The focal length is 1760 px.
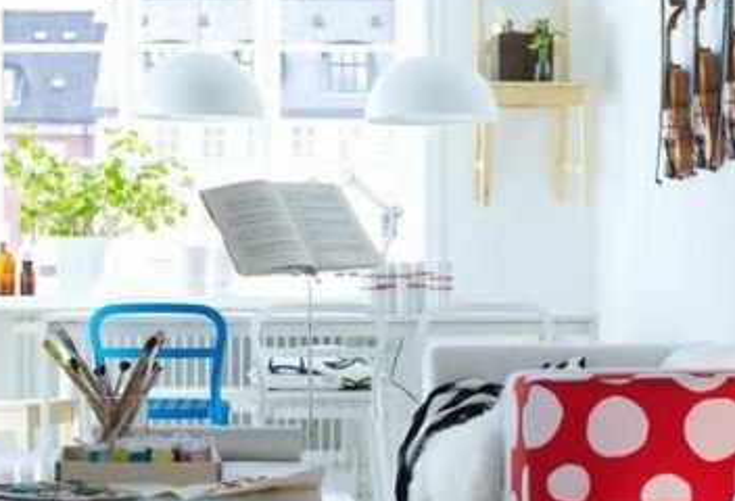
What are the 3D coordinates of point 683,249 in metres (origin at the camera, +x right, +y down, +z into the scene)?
(1.00, 0.00, 5.71)

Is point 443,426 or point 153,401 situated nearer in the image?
point 443,426

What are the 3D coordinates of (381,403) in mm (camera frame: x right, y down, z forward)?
(43, 499, 5745)

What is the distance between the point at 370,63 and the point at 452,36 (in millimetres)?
382

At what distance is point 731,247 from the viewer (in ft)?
16.8

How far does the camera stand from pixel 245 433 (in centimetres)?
377

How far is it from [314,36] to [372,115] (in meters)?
1.31

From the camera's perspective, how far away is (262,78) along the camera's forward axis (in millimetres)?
7104

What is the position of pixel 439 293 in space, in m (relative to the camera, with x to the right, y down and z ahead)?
(0.27, 0.16, 6.65)

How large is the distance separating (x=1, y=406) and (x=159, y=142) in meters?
1.73

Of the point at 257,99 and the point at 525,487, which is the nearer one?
the point at 525,487

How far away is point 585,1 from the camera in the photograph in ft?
23.0

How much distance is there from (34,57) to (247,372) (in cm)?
155

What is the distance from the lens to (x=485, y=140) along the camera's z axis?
6869 millimetres

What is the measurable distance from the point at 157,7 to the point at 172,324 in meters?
1.64

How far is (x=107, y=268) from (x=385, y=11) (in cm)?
155

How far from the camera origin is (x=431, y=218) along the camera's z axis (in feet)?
22.8

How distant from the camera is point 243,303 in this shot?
651cm

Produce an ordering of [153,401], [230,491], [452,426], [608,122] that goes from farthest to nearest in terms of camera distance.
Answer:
[608,122], [153,401], [452,426], [230,491]

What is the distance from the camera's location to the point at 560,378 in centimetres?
322

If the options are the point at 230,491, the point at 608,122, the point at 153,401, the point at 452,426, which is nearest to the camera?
the point at 230,491

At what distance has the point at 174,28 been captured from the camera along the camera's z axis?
7092 mm

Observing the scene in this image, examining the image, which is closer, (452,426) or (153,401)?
(452,426)
